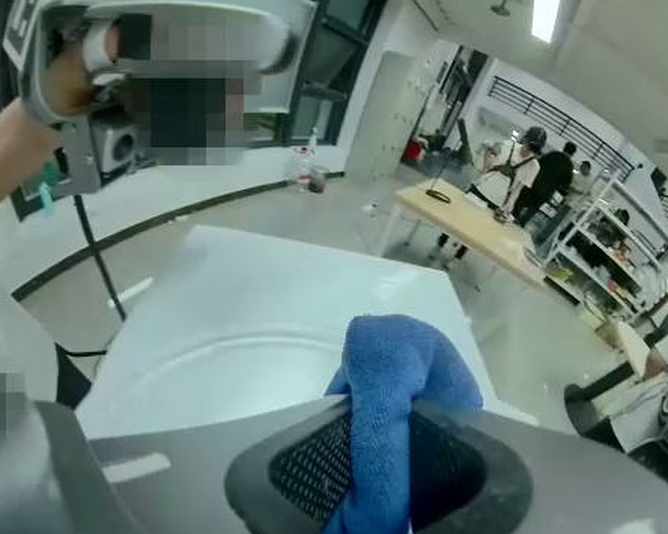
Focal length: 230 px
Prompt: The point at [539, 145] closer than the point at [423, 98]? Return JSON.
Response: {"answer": true}

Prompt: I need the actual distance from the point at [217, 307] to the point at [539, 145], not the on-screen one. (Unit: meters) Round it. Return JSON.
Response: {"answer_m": 2.2}

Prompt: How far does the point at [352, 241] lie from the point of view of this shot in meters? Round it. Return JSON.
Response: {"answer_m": 2.1}

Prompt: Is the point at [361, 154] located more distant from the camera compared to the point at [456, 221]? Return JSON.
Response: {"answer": true}

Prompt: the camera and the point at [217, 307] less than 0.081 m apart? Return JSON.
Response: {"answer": false}

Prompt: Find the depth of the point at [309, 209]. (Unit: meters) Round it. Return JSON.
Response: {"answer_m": 2.3}

